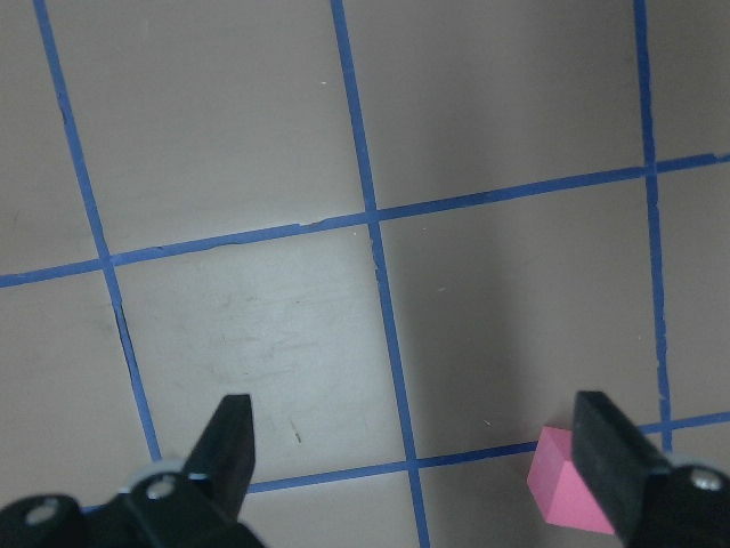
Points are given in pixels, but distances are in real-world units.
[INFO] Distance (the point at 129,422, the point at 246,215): 0.227 metres
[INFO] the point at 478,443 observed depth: 0.498 metres
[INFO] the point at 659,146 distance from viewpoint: 0.446 metres
